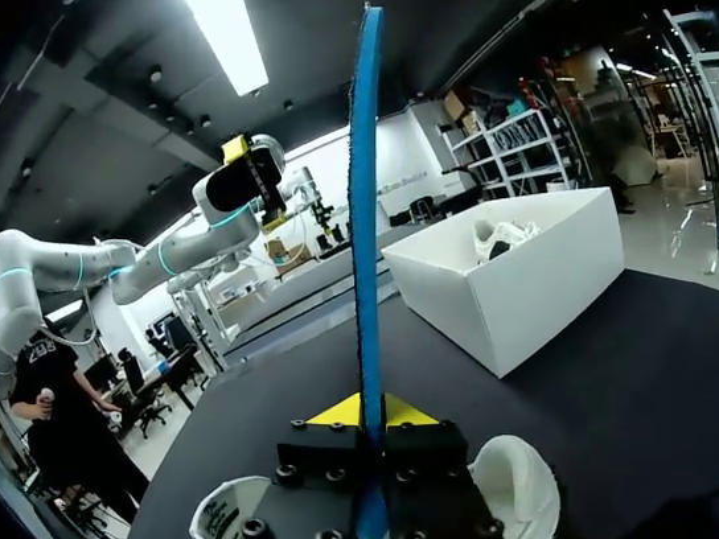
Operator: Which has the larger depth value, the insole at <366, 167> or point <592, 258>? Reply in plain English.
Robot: point <592, 258>
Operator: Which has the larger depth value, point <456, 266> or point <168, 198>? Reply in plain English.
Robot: point <168, 198>
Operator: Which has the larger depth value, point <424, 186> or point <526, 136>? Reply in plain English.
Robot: point <424, 186>
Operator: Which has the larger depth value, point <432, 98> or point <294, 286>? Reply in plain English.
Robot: point <432, 98>
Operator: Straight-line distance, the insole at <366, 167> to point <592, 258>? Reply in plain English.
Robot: Somewhere around 0.37 m.
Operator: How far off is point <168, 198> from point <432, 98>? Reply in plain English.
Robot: They're about 5.27 m apart.
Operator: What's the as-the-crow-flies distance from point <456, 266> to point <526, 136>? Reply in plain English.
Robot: About 3.10 m, straight-line.
